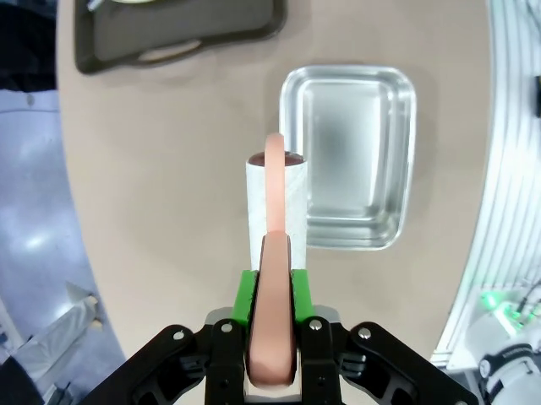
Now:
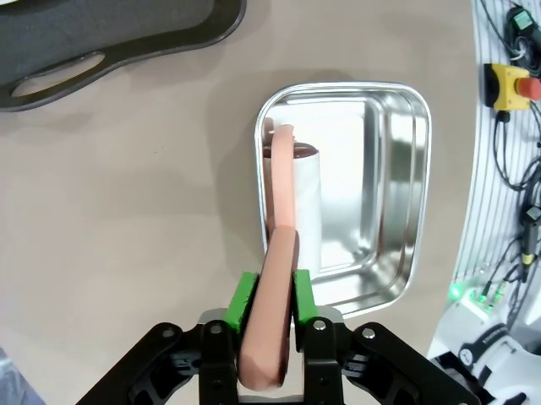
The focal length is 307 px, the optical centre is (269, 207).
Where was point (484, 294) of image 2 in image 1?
[518, 310]
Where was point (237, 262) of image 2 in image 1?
hidden
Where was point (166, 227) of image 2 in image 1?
[228, 159]
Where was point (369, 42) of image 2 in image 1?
[386, 42]
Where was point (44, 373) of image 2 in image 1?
[111, 268]
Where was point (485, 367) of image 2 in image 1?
[498, 381]
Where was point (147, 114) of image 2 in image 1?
[226, 81]
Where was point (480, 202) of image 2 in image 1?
[525, 213]
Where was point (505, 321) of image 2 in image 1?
[533, 344]
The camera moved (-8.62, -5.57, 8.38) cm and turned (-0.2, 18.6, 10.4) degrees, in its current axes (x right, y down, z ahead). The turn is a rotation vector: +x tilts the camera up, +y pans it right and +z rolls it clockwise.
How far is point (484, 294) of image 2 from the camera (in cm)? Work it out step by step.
In image 1: (518, 310)
Lens distortion: too large to triangulate
Depth by eye ≈ 53.6 cm
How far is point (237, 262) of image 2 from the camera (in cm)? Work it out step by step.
In image 1: hidden, so can't triangulate
Depth by eye ≈ 27.0 cm
